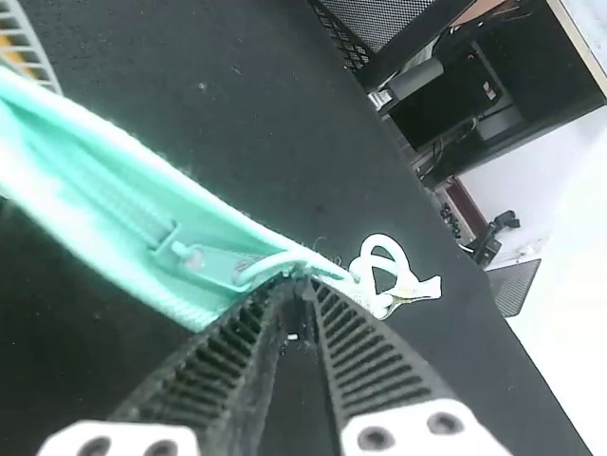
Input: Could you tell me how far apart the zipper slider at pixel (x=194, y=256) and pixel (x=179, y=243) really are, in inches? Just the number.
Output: 0.2
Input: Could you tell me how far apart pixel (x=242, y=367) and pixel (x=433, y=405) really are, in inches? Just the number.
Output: 1.7
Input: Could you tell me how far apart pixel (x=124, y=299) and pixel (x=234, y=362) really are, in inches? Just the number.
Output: 6.7
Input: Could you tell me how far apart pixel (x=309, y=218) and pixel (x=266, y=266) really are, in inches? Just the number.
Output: 8.6
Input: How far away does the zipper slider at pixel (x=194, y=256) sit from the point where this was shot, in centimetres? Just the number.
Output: 13.1
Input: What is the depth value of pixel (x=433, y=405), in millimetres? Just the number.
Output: 80
